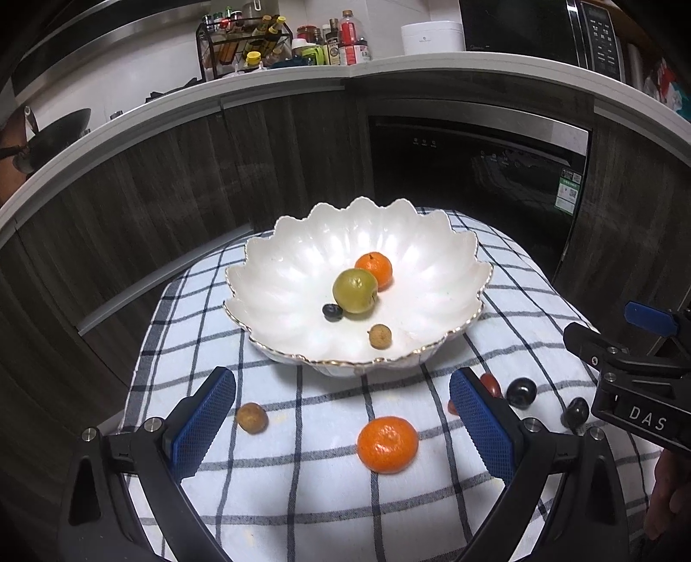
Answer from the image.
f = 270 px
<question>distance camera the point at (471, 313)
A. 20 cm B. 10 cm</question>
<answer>A.</answer>
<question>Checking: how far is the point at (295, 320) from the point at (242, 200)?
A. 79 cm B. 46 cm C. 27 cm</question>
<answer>B.</answer>
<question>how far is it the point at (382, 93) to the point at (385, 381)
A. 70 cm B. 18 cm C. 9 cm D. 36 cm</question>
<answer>A.</answer>
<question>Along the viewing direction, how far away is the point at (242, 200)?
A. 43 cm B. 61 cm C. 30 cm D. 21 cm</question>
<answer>B.</answer>
